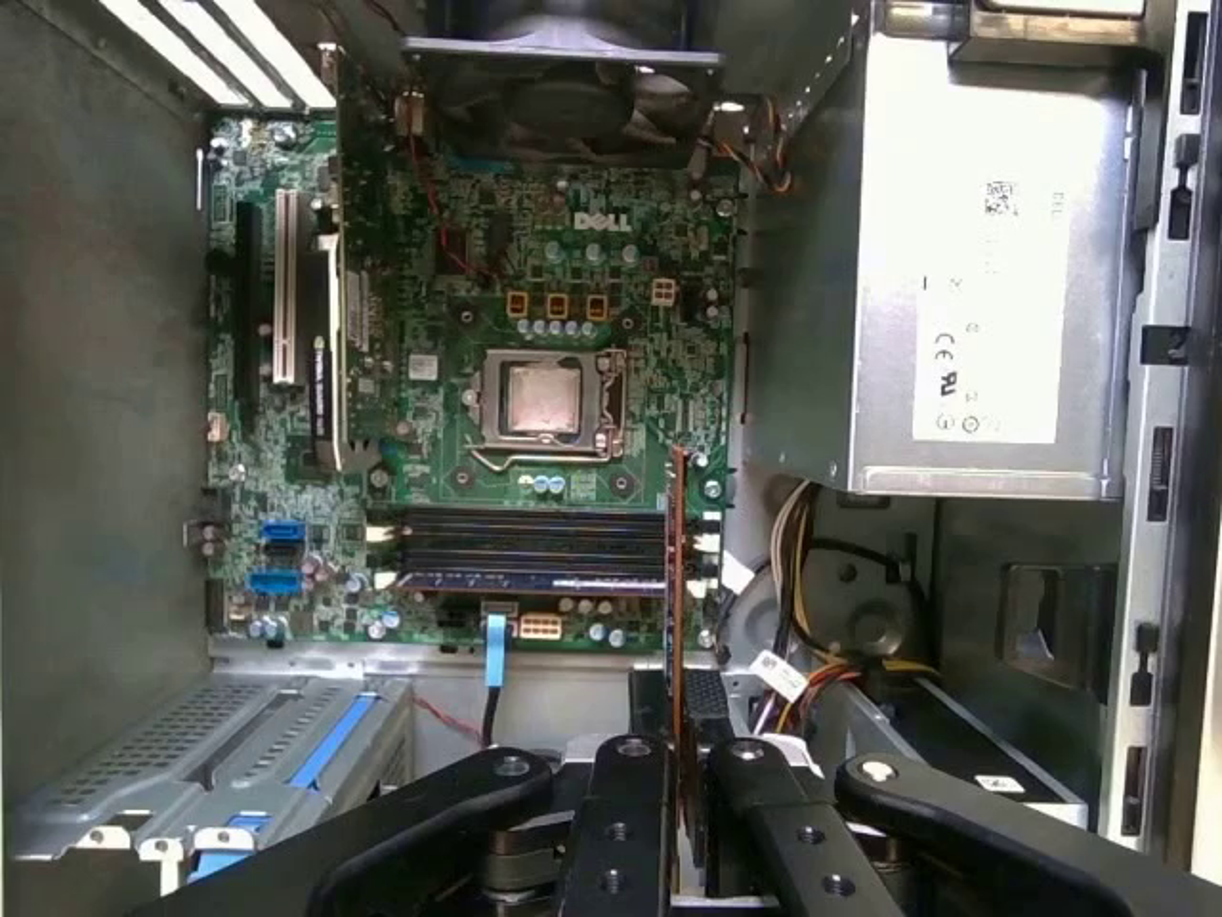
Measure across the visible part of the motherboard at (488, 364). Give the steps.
Actual size: about 24.4 cm
Edges: (210, 351), (731, 377)
Size in the image = sqrt((731 - 210)^2 + (377 - 351)^2) = 522 px
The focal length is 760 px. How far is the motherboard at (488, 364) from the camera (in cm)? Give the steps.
Distance = focal length * actual size / size in the image = 760 * 24.4 / 522 = 35.5 cm
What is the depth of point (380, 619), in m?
0.36
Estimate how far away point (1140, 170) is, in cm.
20.9
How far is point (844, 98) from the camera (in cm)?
22.7
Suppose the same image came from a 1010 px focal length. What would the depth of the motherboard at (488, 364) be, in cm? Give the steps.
Distance = focal length * actual size / size in the image = 1010 * 24.4 / 522 = 47.2 cm
